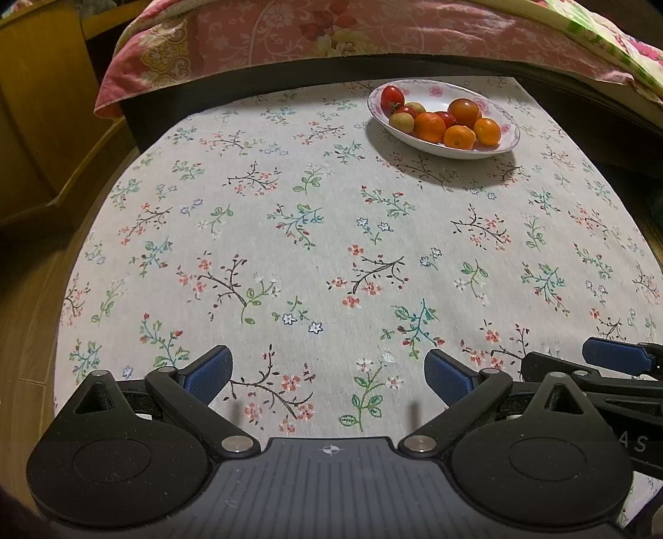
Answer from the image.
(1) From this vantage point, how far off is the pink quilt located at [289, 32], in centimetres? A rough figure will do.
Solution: 32
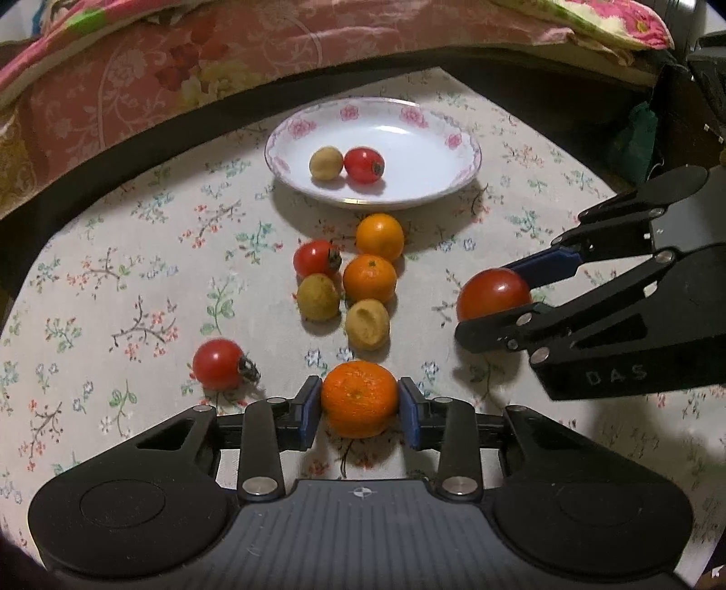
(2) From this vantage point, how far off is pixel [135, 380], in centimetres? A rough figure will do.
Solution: 17
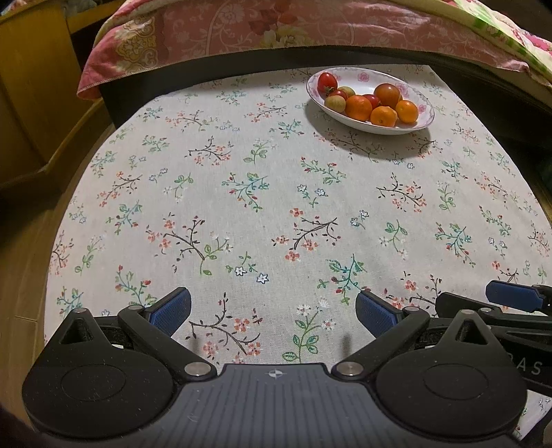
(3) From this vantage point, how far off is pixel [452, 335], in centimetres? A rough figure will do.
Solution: 6
